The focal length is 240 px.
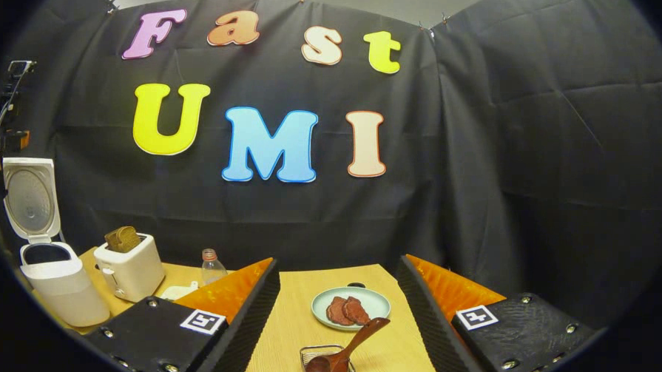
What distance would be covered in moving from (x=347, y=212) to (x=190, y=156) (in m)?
0.62

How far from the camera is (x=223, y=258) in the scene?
0.78 m

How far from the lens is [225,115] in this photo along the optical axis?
2.507 ft

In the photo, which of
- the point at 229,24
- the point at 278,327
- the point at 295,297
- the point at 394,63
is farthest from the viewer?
the point at 394,63

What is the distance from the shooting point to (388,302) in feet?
1.67

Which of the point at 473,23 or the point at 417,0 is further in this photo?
the point at 417,0

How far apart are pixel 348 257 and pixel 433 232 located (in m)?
0.35

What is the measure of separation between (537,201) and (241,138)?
3.415 ft

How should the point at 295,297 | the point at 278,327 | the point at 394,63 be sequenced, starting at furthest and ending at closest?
1. the point at 394,63
2. the point at 295,297
3. the point at 278,327

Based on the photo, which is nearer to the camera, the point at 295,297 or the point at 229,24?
the point at 295,297

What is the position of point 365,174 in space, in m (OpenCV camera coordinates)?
(0.133, -0.050, 0.907)

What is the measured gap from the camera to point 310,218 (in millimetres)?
864

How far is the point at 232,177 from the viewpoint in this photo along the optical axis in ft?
2.56

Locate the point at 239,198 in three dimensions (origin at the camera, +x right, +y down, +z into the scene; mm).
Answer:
(-321, 56, 795)

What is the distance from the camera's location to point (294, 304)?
0.55 m

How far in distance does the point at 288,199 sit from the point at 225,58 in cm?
67.4

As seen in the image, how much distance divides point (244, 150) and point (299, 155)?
19.9 cm

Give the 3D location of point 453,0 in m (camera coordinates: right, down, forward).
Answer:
(0.866, -1.430, 0.978)

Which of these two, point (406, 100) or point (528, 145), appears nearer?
point (528, 145)

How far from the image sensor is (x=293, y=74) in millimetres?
836

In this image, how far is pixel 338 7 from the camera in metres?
0.90

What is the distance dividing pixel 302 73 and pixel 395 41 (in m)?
0.58

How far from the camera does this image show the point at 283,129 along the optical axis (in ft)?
2.72
